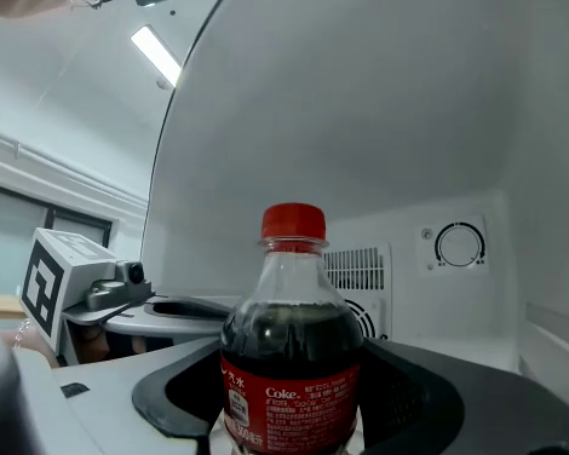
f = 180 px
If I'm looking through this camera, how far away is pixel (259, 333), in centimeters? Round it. 7
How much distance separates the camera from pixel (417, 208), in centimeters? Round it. 16
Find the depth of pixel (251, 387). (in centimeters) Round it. 6
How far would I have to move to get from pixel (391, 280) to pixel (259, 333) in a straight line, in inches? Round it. 6
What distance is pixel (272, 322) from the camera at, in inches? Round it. 3
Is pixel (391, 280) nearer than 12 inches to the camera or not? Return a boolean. True
